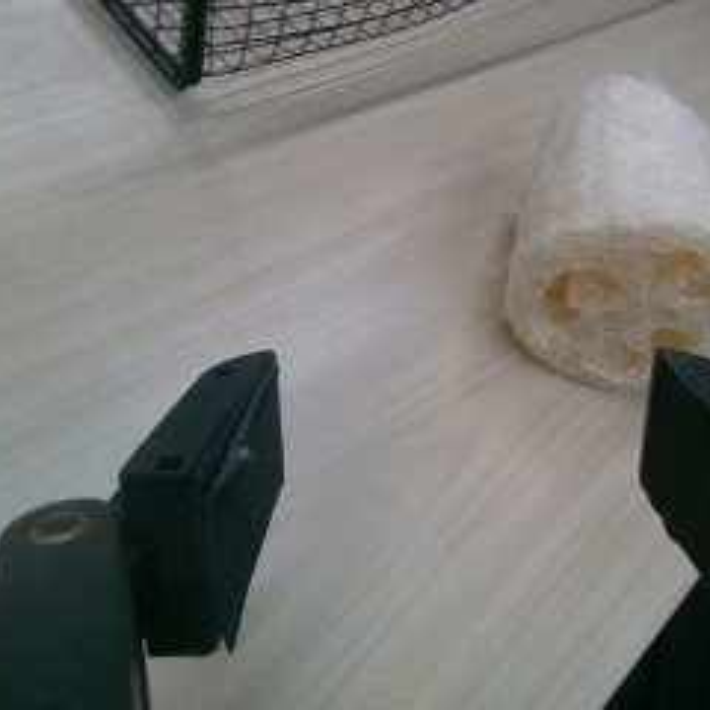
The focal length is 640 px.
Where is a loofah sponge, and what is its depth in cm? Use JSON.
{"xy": [631, 258], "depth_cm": 16.1}
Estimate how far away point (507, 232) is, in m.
0.229
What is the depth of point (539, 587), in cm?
16.7
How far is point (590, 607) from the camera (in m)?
0.168
